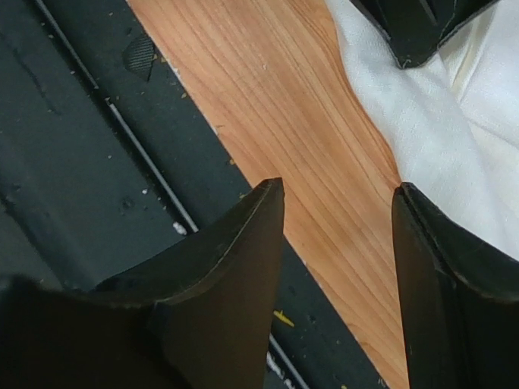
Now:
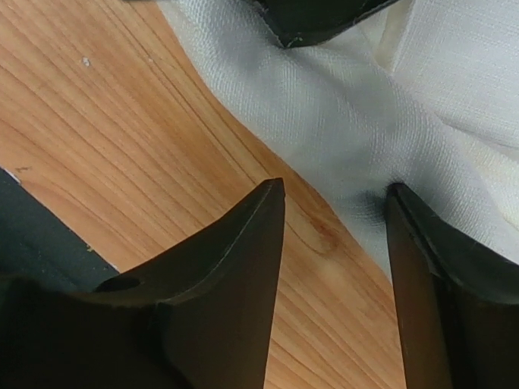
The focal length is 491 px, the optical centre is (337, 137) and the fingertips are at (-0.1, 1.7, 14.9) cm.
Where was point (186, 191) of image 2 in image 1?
[309, 151]
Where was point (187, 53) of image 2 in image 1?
[342, 60]
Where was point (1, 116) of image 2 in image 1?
[215, 94]
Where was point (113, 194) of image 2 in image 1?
[266, 148]
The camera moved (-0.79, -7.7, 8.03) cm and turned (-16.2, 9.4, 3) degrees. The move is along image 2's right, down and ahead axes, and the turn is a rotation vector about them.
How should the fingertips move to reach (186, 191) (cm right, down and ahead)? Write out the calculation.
Match in image 1: (309, 151)
Lens distortion: small
Corrected for the turn = (309, 151) rotated by (16.2, -9.4, -3) degrees = (221, 12)
Shift in y = 12 − 191 = -179 px
Pixels from centre = 12 − 137 = -125 px
Depth = (focal length × move down − pixels from centre × move ahead) ÷ shift = (491 × (-7.7) − (-125) × 8.03) ÷ (-179) = (-3780.7 − (-1003.75)) ÷ (-179) = -2776.95 ÷ (-179) = 15.5 cm
Right of the camera = (x − centre x) × depth ÷ focal length = (186 − 337) × 15.5 ÷ 491 = -4.8 cm
Down from the camera = (y − centre y) × depth ÷ focal length = (191 − 137) × 15.5 ÷ 491 = 1.7 cm
Offset = (right, down, depth) − fingertips = (-4.8, 1.7, 15.5) − (-0.1, 1.7, 14.9) = (-4.7, 0.0, 0.6) cm
Would the fingertips close on that exact spot? maybe
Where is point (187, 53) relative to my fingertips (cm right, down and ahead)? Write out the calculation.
Match in image 1: (342, 60)
Lens distortion: small
Corrected for the turn = (342, 60) rotated by (16.2, -9.4, -3) degrees = (249, -93)
Shift in y = -93 − 53 = -146 px
Pixels from centre = -93 − 137 = -230 px
Depth = (focal length × move down − pixels from centre × move ahead) ÷ shift = (491 × (-7.7) − (-230) × 8.03) ÷ (-146) = (-3780.7 − (-1846.9)) ÷ (-146) = -1933.8 ÷ (-146) = 13.2 cm
Right of the camera = (x − centre x) × depth ÷ focal length = (187 − 337) × 13.2 ÷ 491 = -4.0 cm
Down from the camera = (y − centre y) × depth ÷ focal length = (53 − 137) × 13.2 ÷ 491 = -2.3 cm
Offset = (right, down, depth) − fingertips = (-4.0, -2.3, 13.2) − (-0.1, 1.7, 14.9) = (-3.9, -4.0, -1.7) cm
Would the fingertips close on that exact spot? no
